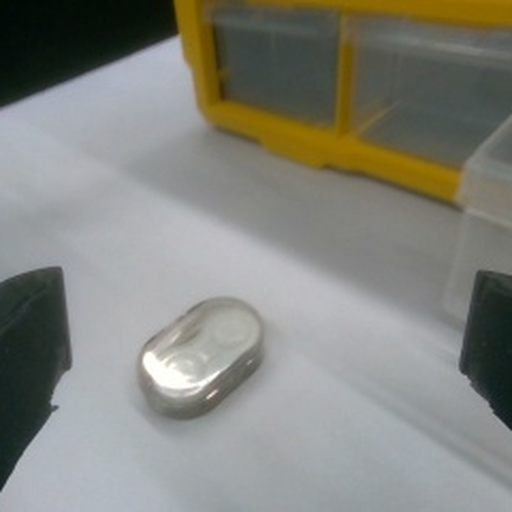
In camera coordinates, the case has a depth of 20.6 cm.
The physical width of the case comes out to 4.2 cm.
The span of the case along its longest direction is 6.3 cm.
